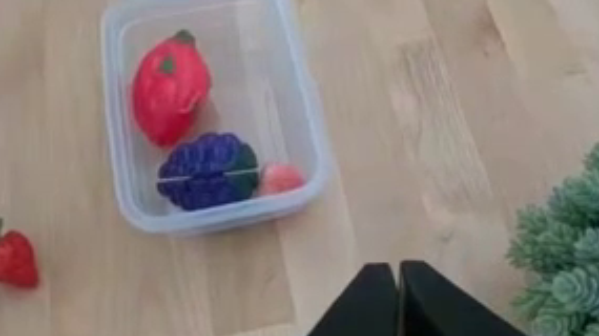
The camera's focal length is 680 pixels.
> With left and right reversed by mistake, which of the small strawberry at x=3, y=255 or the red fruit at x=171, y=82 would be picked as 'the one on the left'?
the red fruit
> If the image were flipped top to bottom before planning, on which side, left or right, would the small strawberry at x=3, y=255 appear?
left
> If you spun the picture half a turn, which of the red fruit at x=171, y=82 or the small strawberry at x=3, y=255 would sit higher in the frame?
the small strawberry
